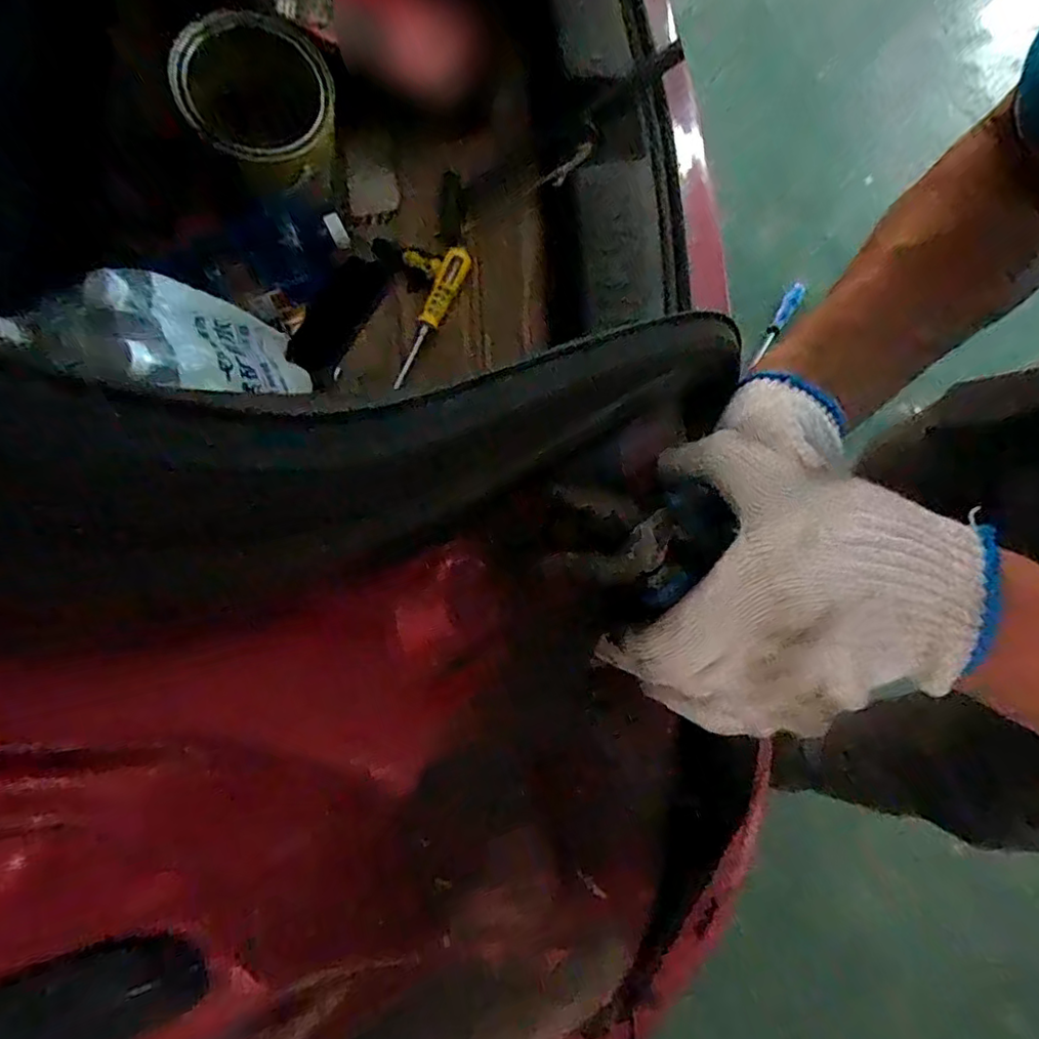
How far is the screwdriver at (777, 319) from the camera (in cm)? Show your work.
Edges: (799, 281), (753, 367)
Real span parallel to the image plane ≈ 21.3 cm
Span in pixels = √((799 − 753)² + (367 − 281)²) = 98 px
Focal length ≈ 600 px
Depth = focal length × real span ÷ span in pixels = 600 × 21.3 ÷ 98 = 130.4 cm
